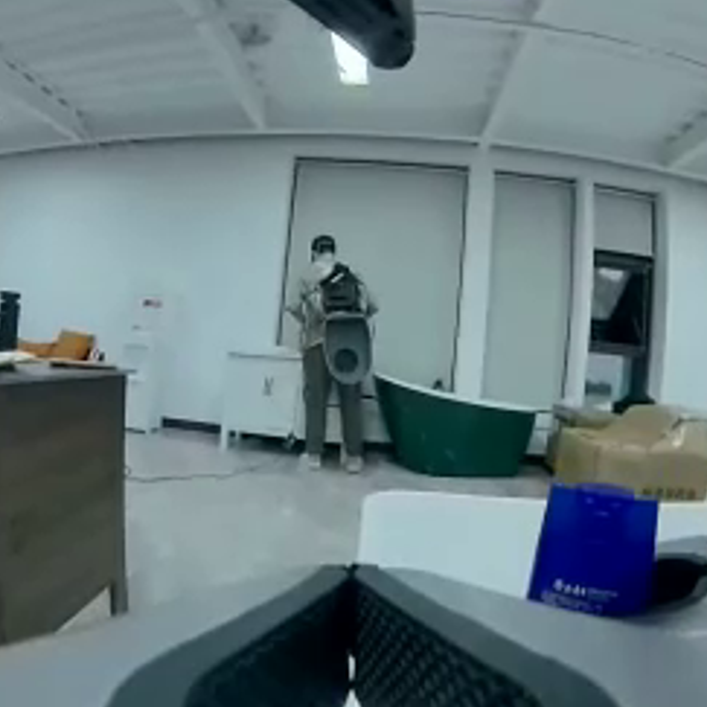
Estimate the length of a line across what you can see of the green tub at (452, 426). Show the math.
True size ~ 104.3 cm
Edges: (385, 421), (524, 451)
Size in the image = sqrt((524 - 385)**2 + (451 - 421)**2) = 142 px
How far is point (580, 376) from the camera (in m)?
3.483
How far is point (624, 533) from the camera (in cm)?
16.8
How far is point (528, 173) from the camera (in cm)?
349.1
